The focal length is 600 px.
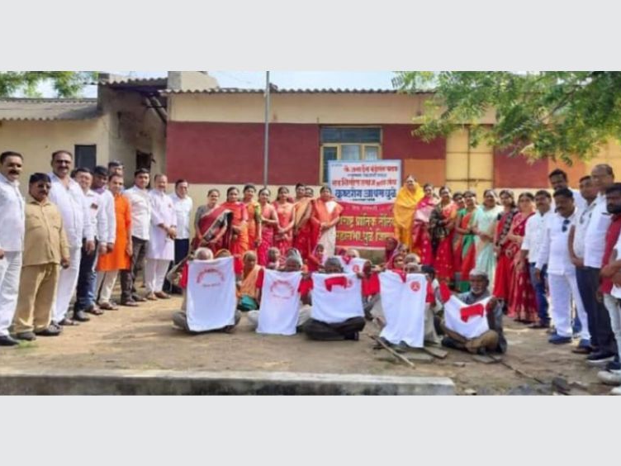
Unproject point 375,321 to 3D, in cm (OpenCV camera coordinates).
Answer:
(75, 103, 694)

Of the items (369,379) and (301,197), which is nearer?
(369,379)

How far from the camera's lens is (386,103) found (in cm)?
1292

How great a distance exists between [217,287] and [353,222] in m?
4.10

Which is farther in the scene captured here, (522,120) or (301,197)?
(301,197)

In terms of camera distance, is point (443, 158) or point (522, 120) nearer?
point (522, 120)

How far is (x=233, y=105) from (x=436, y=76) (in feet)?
19.9

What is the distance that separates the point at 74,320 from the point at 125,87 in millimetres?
7966

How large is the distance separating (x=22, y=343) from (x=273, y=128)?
26.8 ft

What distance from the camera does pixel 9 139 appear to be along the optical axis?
13928 mm

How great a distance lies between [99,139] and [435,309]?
10.2 metres

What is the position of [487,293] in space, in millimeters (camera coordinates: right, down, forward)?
(1870, 641, 6373)

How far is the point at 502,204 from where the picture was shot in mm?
9131

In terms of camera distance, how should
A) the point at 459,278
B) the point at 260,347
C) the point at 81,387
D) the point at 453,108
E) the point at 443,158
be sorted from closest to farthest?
the point at 81,387 < the point at 260,347 < the point at 453,108 < the point at 459,278 < the point at 443,158

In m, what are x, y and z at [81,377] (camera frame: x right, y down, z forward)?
(-1.89, 1.19, 4.91)

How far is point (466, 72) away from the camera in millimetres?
7692

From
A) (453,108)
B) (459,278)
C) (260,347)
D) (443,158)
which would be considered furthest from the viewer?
(443,158)

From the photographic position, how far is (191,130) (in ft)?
43.5

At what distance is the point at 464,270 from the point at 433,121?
2478mm

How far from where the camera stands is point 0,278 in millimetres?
5745

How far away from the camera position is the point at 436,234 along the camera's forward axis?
9666 mm

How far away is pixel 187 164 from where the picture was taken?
13300 millimetres

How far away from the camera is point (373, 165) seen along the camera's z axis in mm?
10661
